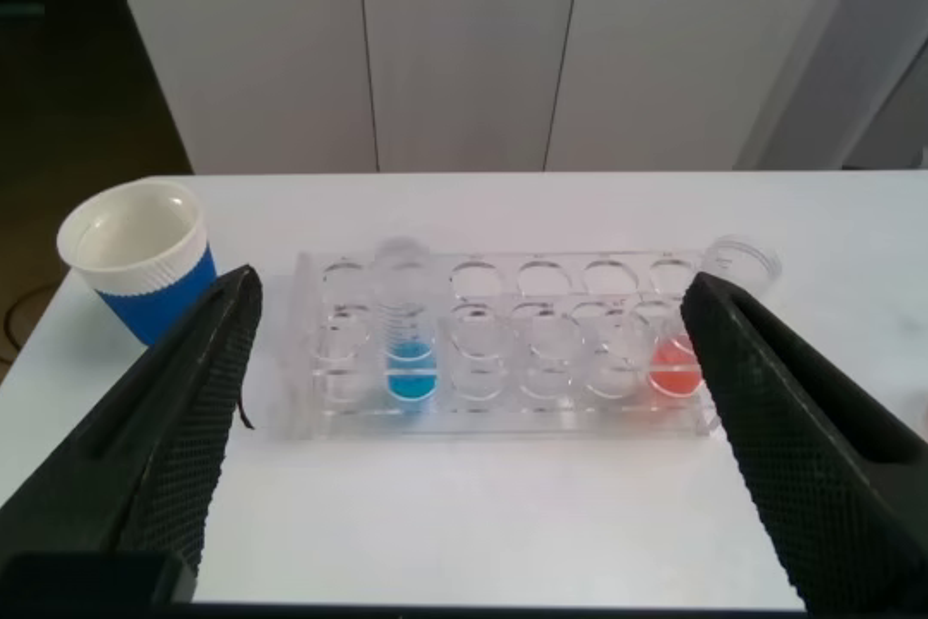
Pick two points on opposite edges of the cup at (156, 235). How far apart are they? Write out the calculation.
Physical size ≈ 7.4 cm
Opposite edges: (98, 291), (197, 197)
Apparent size = √((197 - 98)² + (291 - 197)²) = 137 px
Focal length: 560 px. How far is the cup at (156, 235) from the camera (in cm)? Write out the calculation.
Depth = focal length × physical size / apparent size = 560 × 7.4 / 137 = 30.2 cm
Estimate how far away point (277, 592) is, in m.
0.27
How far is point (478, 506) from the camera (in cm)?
29.3
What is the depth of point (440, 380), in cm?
29.1
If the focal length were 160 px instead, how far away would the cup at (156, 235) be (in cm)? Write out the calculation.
Depth = focal length × physical size / apparent size = 160 × 7.4 / 137 = 8.6 cm
